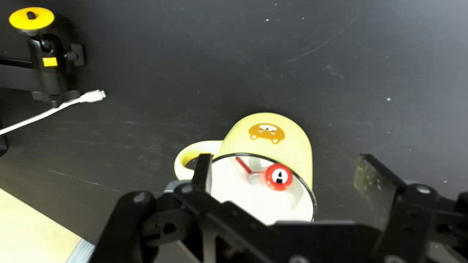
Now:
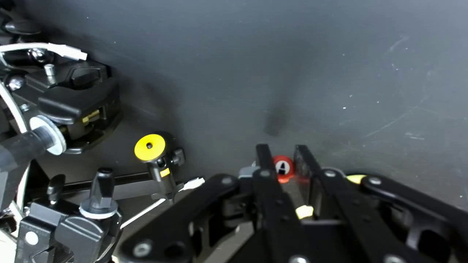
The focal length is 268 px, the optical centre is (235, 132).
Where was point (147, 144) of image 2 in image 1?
[29, 13]
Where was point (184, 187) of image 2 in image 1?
[80, 99]
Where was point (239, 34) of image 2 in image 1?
out of view
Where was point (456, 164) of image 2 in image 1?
[370, 115]
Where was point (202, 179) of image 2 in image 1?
[103, 93]
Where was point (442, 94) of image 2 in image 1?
[369, 20]
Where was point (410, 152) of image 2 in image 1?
[327, 92]
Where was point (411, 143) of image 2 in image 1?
[330, 80]
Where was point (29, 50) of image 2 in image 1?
out of view
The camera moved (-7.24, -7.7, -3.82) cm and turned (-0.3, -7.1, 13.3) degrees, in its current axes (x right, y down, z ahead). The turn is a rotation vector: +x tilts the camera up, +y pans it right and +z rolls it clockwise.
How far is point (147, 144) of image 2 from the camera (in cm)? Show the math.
Same point in image 1: (29, 13)
Lens distortion: small
Corrected for the turn = (29, 13) rotated by (0.3, 7.1, -13.3) degrees = (58, 64)
Parallax in x = 58 - 147 = -89 px
Pixels from centre = 58 - 235 = -177 px
Depth = (focal length * move right - pixels from centre * move ahead) / parallax = (268 * (-7.24) - (-177) * (-3.82)) / (-89) = (-1940.32 - 676.14) / (-89) = -2616.46 / (-89) = 29.4 cm
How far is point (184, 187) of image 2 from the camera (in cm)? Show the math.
Same point in image 1: (80, 99)
Lens distortion: small
Corrected for the turn = (80, 99) rotated by (0.3, 7.1, -13.3) degrees = (118, 130)
Parallax in x = 118 - 184 = -66 px
Pixels from centre = 118 - 235 = -117 px
Depth = (focal length * move right - pixels from centre * move ahead) / parallax = (268 * (-7.24) - (-117) * (-3.82)) / (-66) = (-1940.32 - 446.94) / (-66) = -2387.26 / (-66) = 36.2 cm
